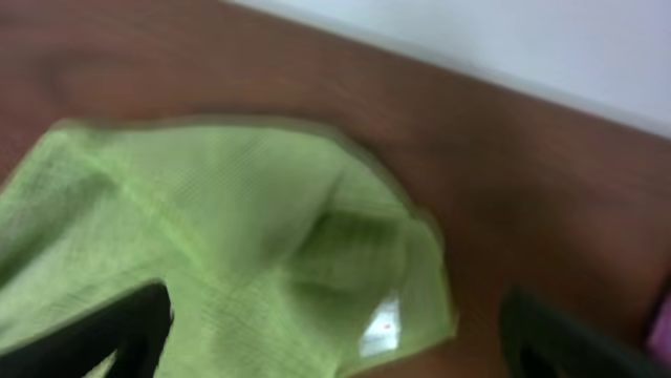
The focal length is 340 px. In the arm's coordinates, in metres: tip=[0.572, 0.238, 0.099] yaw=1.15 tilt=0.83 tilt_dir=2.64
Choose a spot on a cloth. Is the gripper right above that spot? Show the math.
Cloth: at (238, 208)
Going straight down, the gripper lands at: (316, 321)
Error right in the picture ≈ -0.049 m
Error up in the picture ≈ 0.063 m
Picture right, in the arm's axes = (cos(yaw), sin(yaw)) = (cos(1.15), sin(1.15)) = (0.408, 0.913)
Picture up, in the arm's axes = (-sin(yaw), cos(yaw)) = (-0.913, 0.408)
Move = error right · picture right + error up · picture up = -0.049 · (0.408, 0.913) + 0.063 · (-0.913, 0.408) = (-0.078, -0.019) m
Goal = tip + move = (0.572, 0.238) + (-0.078, -0.019) = (0.494, 0.219) m
Distance to move = √((-0.078)² + (-0.019)²) = 0.080 m
Lined up (within 0.02 m)? 0.080 ≥ 0.02, so no
